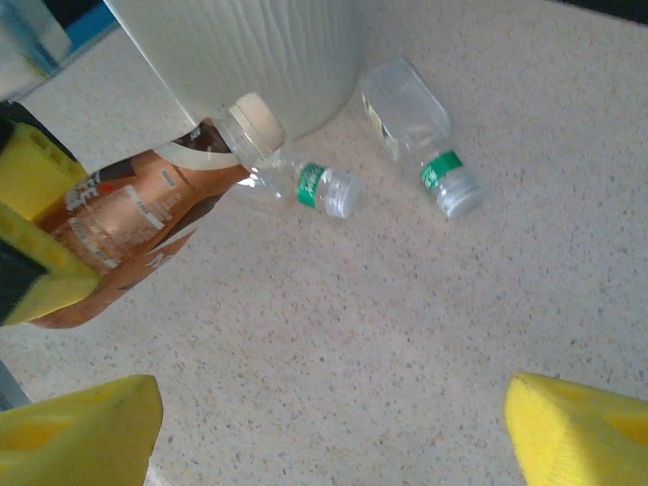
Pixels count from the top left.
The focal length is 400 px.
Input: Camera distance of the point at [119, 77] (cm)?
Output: 53.6 centimeters
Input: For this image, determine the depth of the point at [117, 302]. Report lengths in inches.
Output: 14.9 inches
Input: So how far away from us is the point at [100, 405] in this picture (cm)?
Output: 7.3 centimeters
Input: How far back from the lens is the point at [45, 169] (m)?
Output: 0.202 meters
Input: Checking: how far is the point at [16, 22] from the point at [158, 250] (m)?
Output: 0.112 meters
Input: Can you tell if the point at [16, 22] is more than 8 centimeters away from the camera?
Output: yes
